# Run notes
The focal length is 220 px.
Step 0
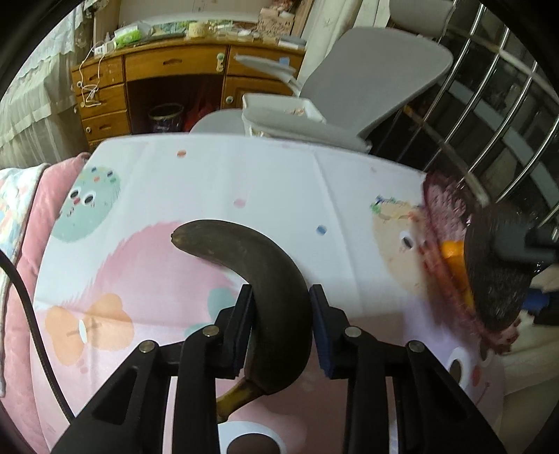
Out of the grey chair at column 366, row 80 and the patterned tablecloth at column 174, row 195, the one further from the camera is the grey chair.
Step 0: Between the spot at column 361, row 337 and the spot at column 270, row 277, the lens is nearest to the spot at column 361, row 337.
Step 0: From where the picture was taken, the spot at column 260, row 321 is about 10.1 cm away.
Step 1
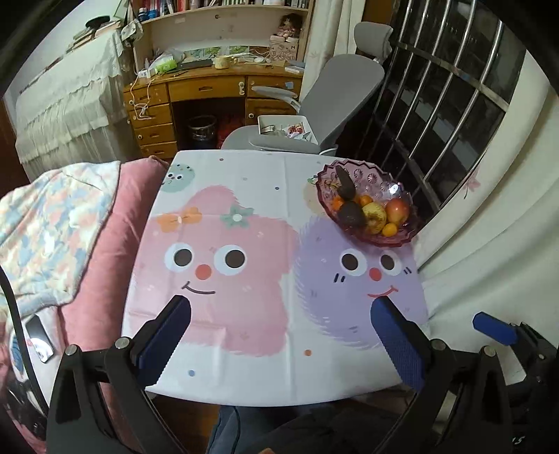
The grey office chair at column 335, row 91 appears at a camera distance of 69.4 cm.
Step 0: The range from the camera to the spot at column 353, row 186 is 28.2 cm.
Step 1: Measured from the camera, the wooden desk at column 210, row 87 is 100.8 cm away.
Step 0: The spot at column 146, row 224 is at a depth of 18.2 cm.
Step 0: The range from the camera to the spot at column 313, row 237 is 21.8 cm.
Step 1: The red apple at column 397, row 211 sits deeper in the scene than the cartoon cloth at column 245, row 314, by 6.9 cm.
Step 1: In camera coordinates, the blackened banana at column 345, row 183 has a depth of 48.8 cm.
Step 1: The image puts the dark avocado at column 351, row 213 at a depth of 41.6 cm.
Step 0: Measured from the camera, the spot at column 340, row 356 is 6.6 cm away.
